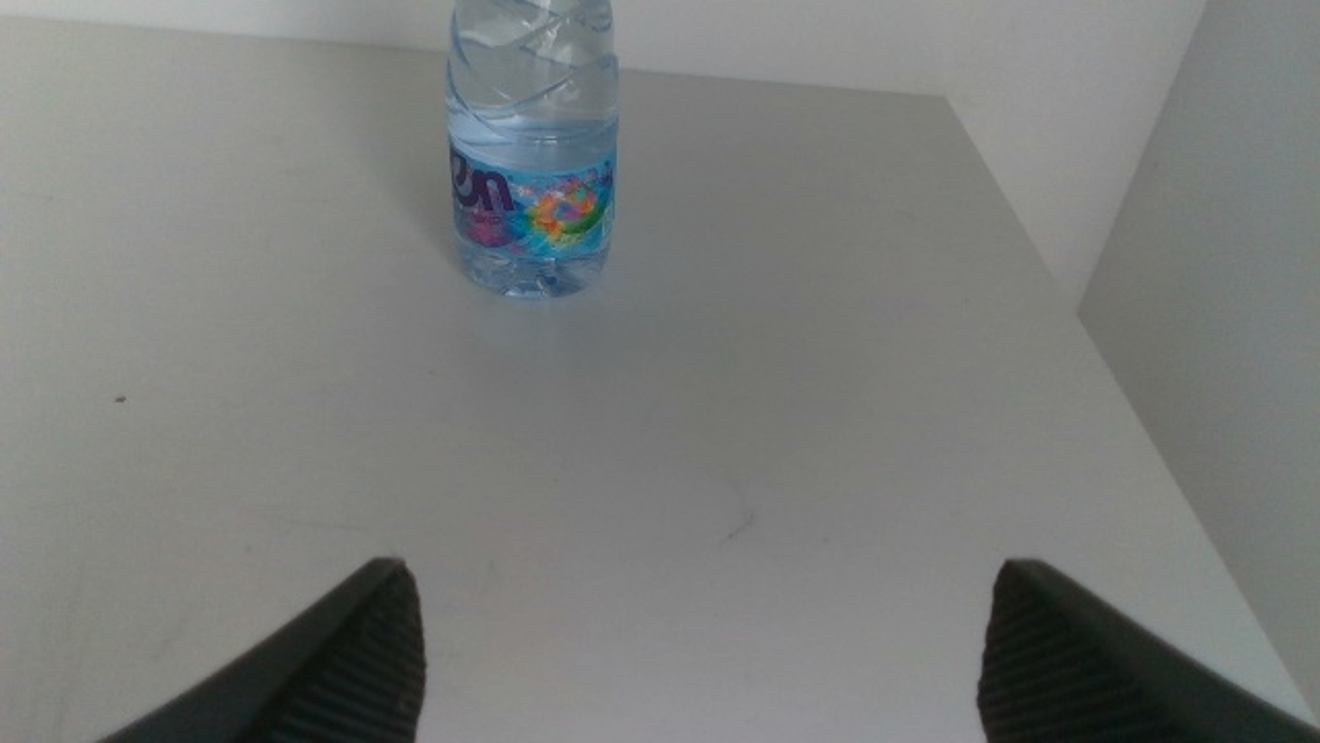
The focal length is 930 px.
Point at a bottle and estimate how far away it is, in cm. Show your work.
Position in the image: (533, 62)
Edge pixels: (450, 148), (615, 148)
Size in pixels = 615 − 450 = 165 px
True size ≈ 6.2 cm
Distance = focal length × true size ÷ size in pixels = 930 × 6.2 ÷ 165 = 34.9 cm
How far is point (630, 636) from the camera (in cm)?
25.5
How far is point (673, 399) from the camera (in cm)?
34.1
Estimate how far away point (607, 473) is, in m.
0.307
